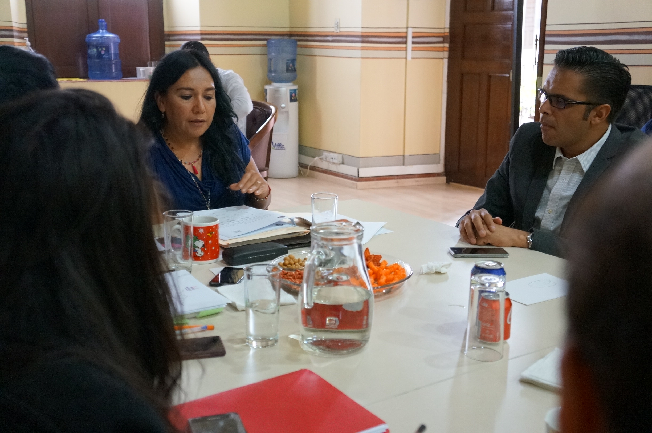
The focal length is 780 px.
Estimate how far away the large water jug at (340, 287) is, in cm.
139.1
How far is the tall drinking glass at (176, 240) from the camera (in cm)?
180.5
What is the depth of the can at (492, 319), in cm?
144.1
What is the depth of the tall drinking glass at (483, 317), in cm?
135.9
